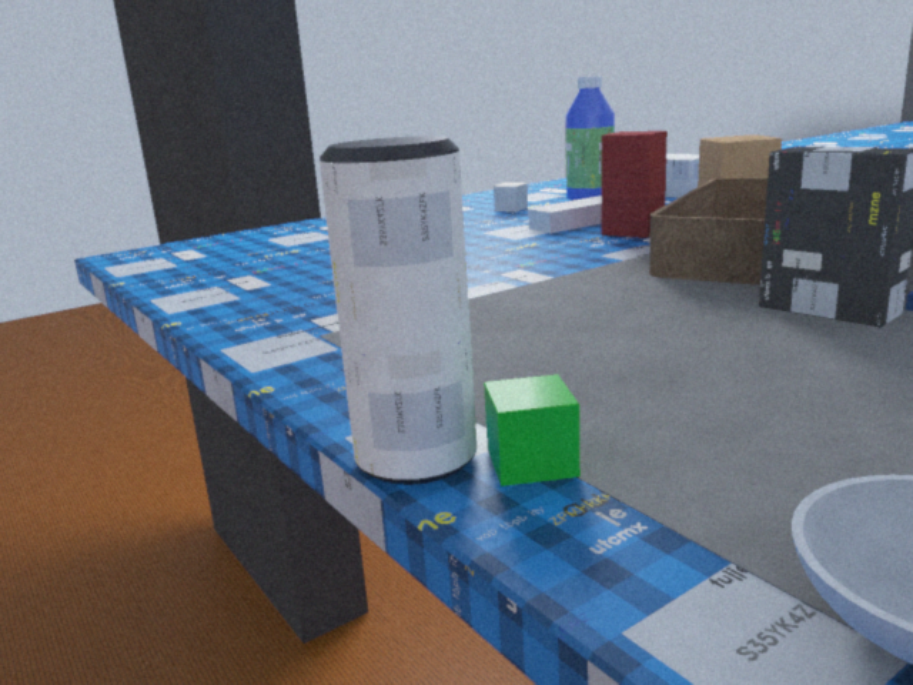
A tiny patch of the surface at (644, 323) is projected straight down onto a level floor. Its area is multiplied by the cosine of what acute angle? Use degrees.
0 degrees
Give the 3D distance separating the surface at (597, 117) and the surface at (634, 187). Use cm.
25.3cm
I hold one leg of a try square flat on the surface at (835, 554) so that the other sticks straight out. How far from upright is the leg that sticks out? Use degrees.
46 degrees
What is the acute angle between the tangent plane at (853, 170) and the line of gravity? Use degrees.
0 degrees
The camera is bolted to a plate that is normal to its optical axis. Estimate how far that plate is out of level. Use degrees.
71 degrees
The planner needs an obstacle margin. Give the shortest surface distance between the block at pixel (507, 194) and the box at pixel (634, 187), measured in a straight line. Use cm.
16.9cm
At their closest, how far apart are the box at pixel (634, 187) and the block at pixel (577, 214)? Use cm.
3.4cm
